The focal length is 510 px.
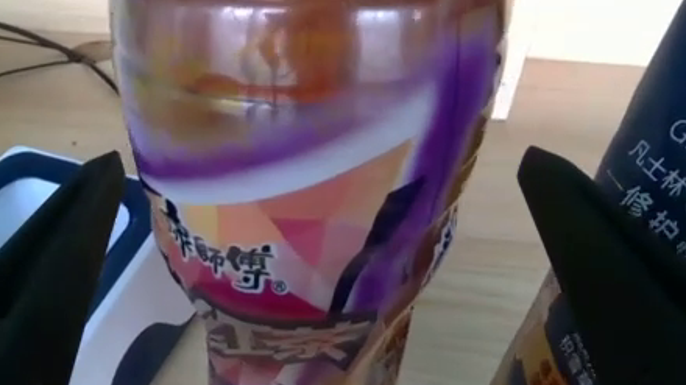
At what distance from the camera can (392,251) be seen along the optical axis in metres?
0.079

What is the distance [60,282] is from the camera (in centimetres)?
8.3

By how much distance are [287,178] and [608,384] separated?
72 millimetres

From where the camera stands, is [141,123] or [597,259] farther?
[597,259]

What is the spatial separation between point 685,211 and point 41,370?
122 mm

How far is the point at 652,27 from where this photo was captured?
0.415 meters

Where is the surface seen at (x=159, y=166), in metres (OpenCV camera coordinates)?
(-0.026, -0.004, 0.072)

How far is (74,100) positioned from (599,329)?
0.404 m

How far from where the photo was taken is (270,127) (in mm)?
62

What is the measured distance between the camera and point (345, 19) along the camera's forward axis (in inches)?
2.22

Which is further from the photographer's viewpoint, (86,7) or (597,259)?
(86,7)

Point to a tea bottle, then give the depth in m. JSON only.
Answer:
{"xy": [306, 92], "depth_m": 0.060}

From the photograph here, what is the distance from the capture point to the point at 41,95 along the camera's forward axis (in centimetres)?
39.6

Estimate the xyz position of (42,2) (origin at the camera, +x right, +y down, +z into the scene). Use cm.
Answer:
(-27.5, -17.5, 44.4)

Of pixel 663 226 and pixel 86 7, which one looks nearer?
pixel 663 226

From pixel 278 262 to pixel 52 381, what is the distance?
1.71 inches

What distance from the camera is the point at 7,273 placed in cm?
7.8

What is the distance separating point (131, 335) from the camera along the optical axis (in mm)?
184
